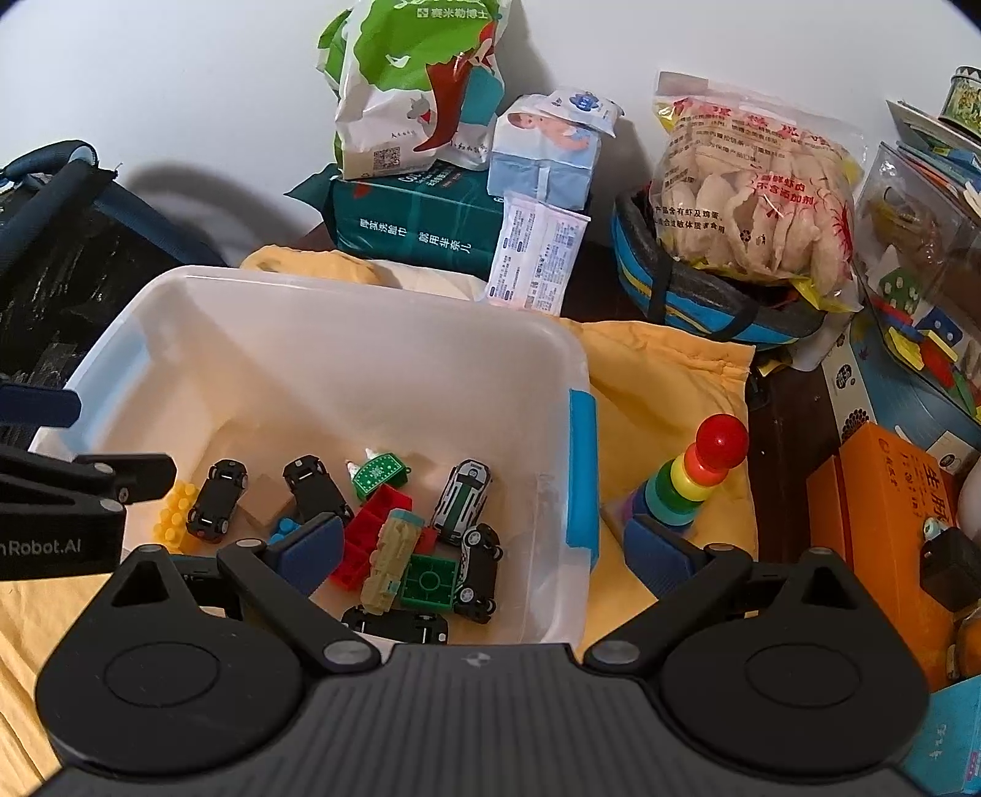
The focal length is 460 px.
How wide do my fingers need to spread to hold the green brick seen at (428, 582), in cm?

Best guess: 3.2 cm.

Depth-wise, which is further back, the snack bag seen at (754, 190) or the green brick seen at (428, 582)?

The snack bag, I'd say.

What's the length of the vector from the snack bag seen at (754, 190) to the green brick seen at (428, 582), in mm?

I get 415 mm.

